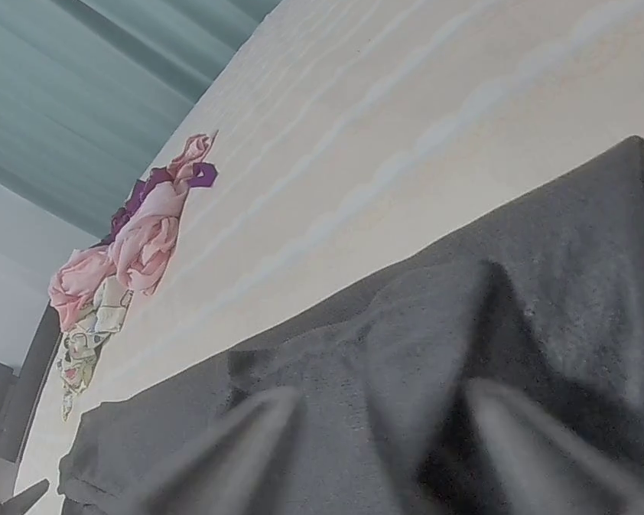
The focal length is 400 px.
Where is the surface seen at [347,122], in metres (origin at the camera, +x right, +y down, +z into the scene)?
(0.016, -0.090, 0.254)

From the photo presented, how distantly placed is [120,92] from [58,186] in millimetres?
967

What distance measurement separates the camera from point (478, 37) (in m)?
0.17

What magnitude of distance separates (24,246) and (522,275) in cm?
307.8

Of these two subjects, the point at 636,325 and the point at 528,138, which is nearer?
the point at 636,325

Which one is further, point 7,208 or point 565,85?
point 7,208

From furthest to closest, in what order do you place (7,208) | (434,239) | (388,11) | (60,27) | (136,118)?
(7,208), (136,118), (60,27), (388,11), (434,239)

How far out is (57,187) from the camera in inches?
89.20

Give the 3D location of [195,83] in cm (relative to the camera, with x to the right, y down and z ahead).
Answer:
(-58.9, -75.9, 165.2)

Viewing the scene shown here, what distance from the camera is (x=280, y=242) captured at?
0.848 ft

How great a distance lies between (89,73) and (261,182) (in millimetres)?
1791

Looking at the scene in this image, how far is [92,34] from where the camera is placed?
56.50 inches

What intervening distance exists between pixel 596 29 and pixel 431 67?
0.317 feet

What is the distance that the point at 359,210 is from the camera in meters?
0.20

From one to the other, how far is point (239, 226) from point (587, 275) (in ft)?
0.95

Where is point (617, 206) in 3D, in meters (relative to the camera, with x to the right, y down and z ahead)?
(0.071, -0.010, 0.079)

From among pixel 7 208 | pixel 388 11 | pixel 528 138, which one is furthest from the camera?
pixel 7 208

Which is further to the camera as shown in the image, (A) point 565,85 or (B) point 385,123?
(B) point 385,123

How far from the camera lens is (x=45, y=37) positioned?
144.9 centimetres

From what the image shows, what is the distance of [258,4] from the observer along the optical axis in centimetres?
133.5

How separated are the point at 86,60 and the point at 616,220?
2.05 meters

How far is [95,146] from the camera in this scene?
1952 mm

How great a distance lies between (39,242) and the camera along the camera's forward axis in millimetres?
2454
